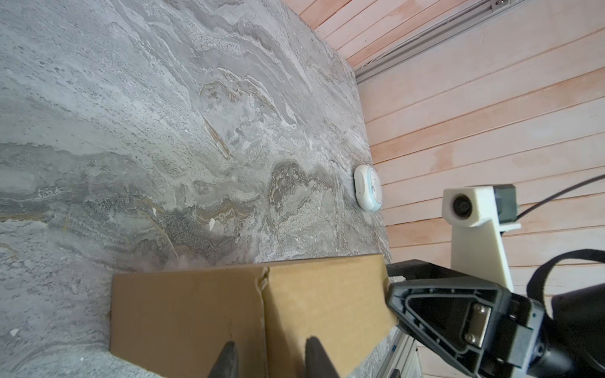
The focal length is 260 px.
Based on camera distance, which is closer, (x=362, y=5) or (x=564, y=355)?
(x=564, y=355)

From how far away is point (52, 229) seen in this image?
0.499ft

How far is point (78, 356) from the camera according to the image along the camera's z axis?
0.148 m

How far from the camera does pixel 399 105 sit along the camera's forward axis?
82.9 centimetres

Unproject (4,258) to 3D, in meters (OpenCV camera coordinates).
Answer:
(-0.176, 0.038, 0.130)

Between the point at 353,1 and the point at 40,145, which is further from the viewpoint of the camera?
the point at 353,1

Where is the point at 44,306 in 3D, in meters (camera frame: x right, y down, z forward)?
(-0.162, 0.069, 0.140)

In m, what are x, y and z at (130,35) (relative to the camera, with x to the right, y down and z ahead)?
(-0.160, -0.133, 0.231)

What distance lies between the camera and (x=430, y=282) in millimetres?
208

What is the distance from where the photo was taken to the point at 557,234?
0.672m

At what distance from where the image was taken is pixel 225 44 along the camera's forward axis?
0.342 metres

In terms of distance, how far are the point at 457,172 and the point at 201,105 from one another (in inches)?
27.97

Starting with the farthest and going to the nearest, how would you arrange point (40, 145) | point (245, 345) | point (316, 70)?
point (316, 70), point (40, 145), point (245, 345)

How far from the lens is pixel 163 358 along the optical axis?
0.420 feet

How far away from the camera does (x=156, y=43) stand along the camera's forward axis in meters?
0.252

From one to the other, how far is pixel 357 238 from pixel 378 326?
42.3 centimetres

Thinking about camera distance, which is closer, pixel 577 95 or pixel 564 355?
pixel 564 355

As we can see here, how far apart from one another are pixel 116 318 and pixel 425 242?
802 mm

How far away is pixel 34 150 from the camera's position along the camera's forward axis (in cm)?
15.3

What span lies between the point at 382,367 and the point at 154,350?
57.6 centimetres

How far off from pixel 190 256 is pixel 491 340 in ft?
0.835

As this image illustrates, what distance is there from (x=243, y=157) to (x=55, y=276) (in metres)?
0.217

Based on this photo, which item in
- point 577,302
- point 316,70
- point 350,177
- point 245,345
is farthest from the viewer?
point 350,177
